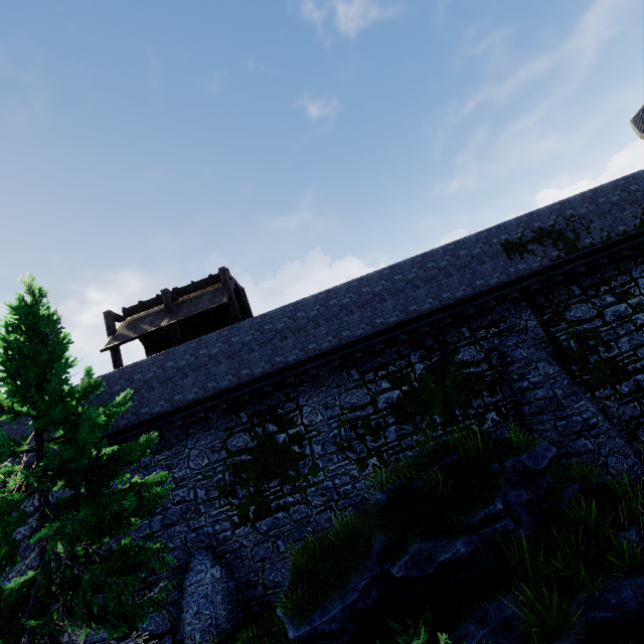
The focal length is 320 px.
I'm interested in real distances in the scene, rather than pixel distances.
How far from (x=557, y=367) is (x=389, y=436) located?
6.87m

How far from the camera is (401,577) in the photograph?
6.57 m

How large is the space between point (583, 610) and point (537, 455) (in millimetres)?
3434

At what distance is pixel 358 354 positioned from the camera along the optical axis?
13.4m

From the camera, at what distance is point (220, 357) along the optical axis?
13750 millimetres

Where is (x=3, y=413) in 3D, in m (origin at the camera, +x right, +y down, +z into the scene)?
(-6.40, 1.83, 6.47)

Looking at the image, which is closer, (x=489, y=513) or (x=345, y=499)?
(x=489, y=513)

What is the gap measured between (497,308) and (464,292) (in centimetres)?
166

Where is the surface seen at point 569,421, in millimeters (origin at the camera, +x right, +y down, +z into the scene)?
(8505, 3412, 11086)

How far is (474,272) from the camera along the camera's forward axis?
13680 millimetres

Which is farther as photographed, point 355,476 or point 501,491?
point 355,476

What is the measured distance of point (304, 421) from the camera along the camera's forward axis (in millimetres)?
13273

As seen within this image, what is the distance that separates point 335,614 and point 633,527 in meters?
7.04

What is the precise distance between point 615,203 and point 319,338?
45.9 feet

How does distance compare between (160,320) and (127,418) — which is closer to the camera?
(127,418)

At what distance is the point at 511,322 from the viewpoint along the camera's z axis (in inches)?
532

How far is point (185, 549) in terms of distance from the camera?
12.5 metres

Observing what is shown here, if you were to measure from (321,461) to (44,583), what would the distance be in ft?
29.0

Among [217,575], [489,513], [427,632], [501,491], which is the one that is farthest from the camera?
[217,575]

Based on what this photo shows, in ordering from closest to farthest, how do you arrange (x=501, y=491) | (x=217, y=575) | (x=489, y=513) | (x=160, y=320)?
(x=489, y=513)
(x=501, y=491)
(x=217, y=575)
(x=160, y=320)

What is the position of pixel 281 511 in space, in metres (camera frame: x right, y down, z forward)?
(-1.58, 7.37, 12.51)

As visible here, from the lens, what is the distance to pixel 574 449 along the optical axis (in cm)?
1080

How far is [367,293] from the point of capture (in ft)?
45.5
